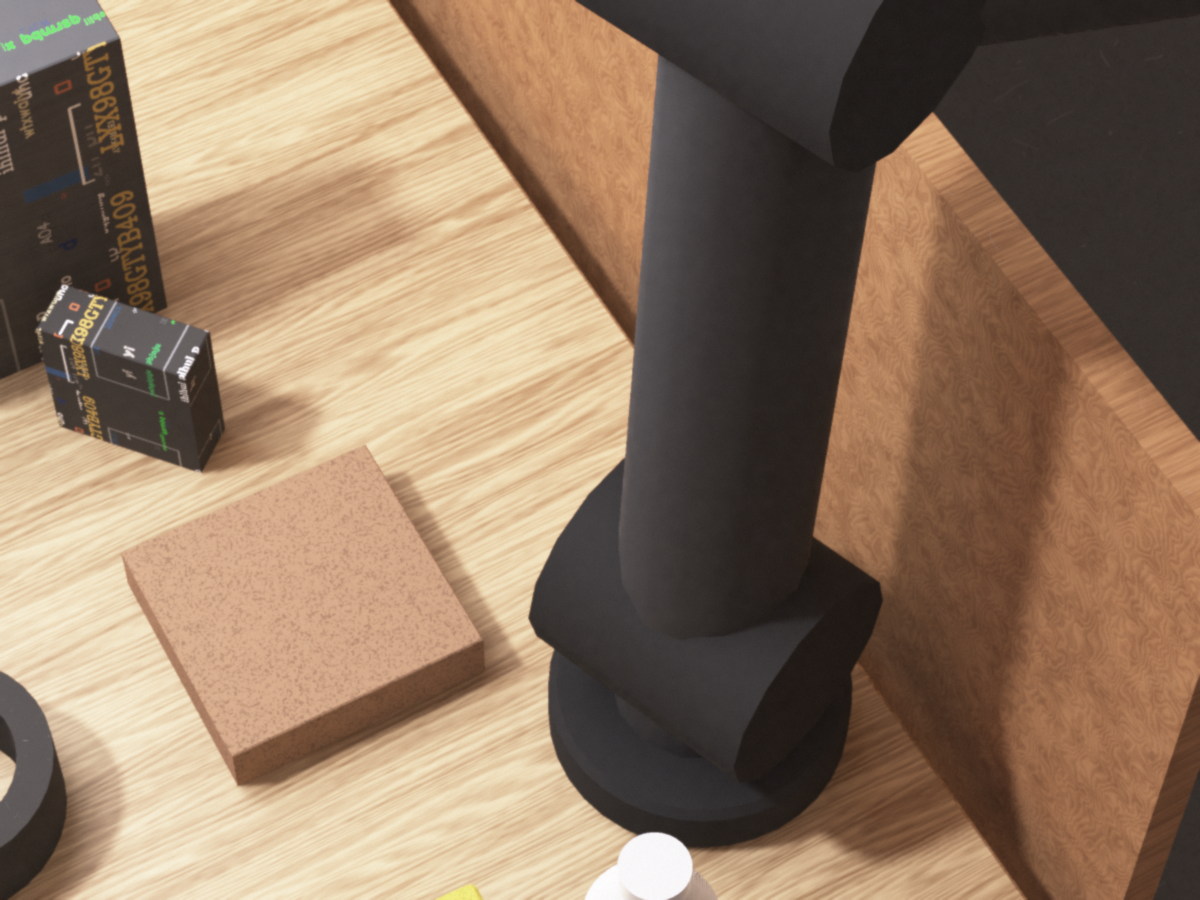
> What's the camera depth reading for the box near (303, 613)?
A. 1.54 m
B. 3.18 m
A
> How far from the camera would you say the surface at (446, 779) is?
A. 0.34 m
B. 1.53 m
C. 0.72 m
B
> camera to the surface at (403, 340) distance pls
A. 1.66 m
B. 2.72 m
A
